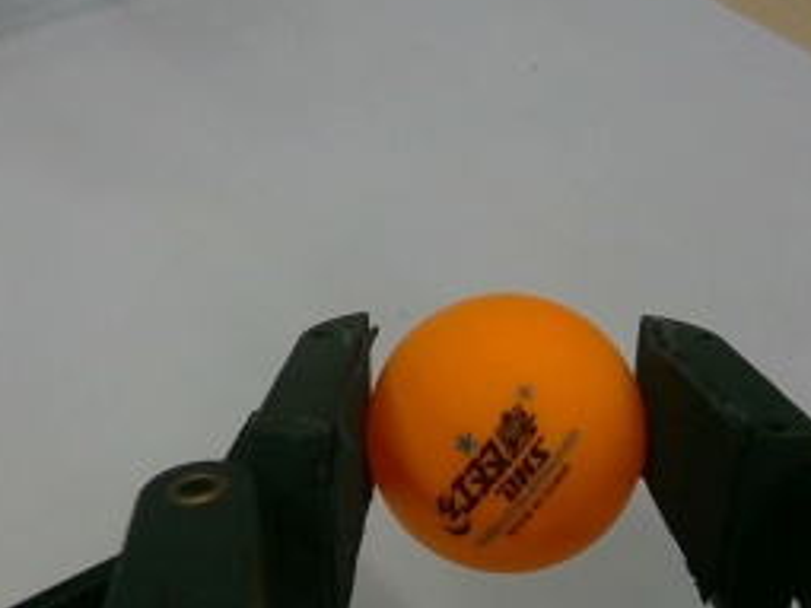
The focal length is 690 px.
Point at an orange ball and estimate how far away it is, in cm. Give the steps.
Pixel: (507, 412)
Edges: (409, 530), (602, 337)
Apparent size = √((602 − 409)² + (530 − 337)²) = 273 px
Real size ≈ 3.4 cm
Depth = focal length × real size ÷ apparent size = 690 × 3.4 ÷ 273 = 8.6 cm
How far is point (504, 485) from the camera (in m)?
0.081
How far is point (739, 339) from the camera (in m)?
0.215
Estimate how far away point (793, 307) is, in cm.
22.5
